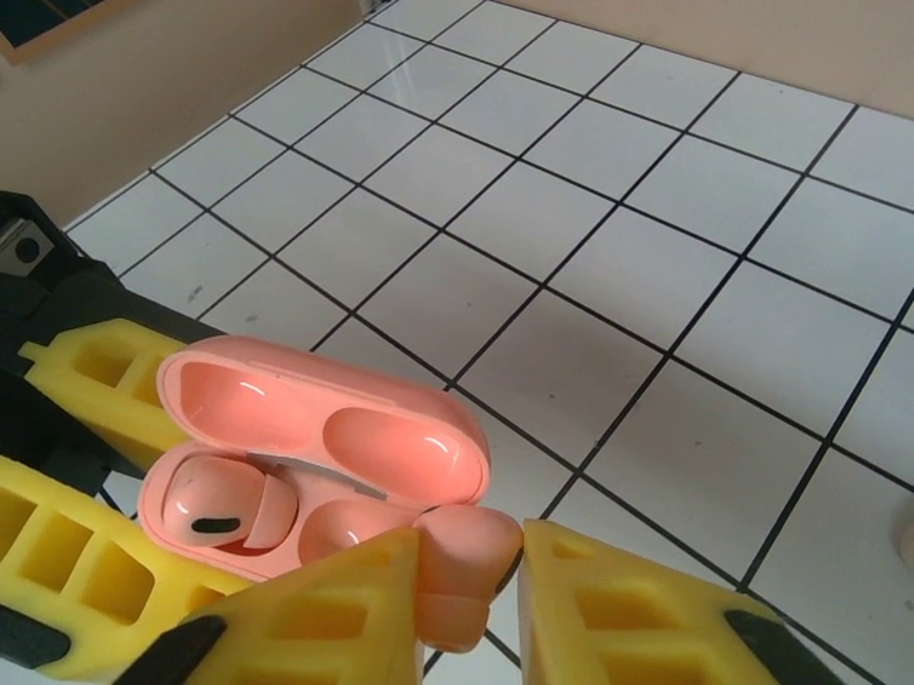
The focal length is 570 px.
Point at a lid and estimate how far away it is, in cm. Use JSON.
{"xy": [249, 396], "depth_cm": 10.0}
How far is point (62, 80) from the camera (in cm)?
52.9
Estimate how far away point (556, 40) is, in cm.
57.5
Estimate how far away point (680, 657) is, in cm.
5.7
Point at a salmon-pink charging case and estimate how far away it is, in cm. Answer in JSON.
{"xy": [357, 450], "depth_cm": 9.9}
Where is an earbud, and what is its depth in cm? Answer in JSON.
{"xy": [223, 503], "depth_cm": 9.2}
